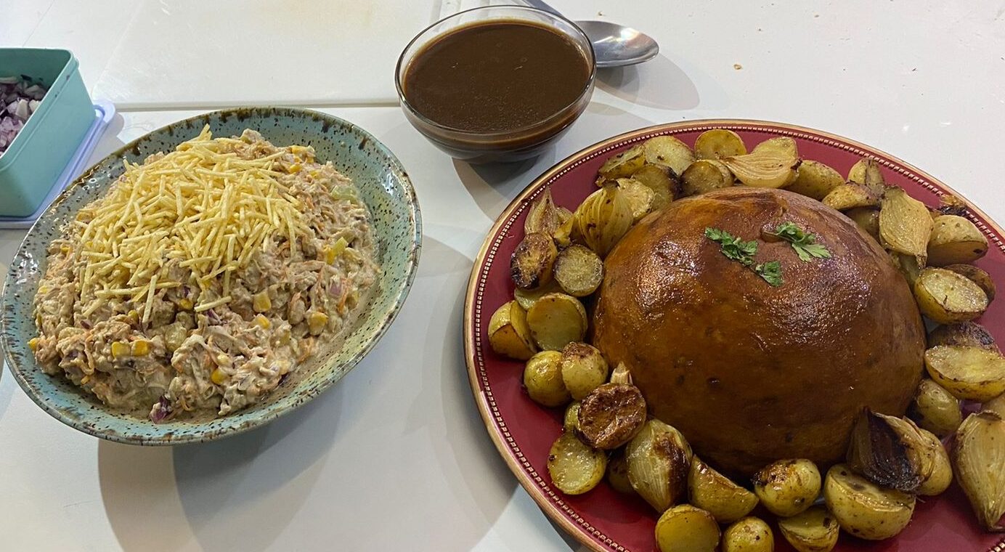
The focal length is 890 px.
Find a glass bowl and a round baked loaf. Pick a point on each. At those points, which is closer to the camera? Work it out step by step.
Glass bowl: at (502, 139), depth ≈ 61.1 cm
Round baked loaf: at (759, 329), depth ≈ 44.7 cm
Compare the depths: 44.7 < 61.1
Closer: round baked loaf
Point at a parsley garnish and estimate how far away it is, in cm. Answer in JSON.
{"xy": [746, 254], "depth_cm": 46.1}
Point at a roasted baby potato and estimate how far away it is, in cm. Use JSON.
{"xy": [865, 505], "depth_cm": 42.6}
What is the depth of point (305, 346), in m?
0.513
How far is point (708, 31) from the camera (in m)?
0.781
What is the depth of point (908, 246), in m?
0.504
